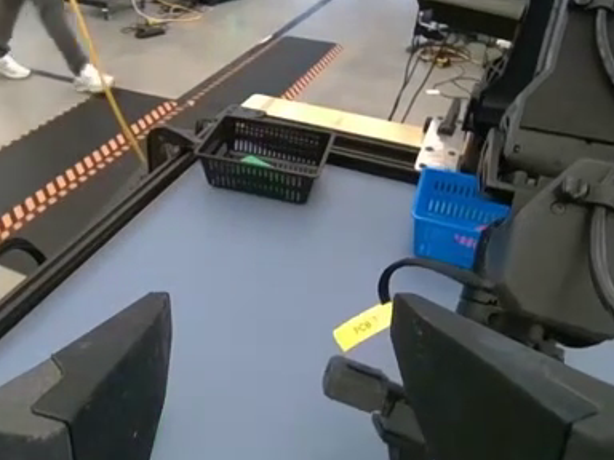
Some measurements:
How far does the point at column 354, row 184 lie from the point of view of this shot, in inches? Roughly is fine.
27
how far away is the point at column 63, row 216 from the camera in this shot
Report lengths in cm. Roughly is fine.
194
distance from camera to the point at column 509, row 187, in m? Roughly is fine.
0.30
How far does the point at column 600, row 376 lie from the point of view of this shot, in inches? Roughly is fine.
19
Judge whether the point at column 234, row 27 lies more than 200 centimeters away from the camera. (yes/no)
Yes.
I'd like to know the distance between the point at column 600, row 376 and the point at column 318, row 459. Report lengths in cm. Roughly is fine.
26
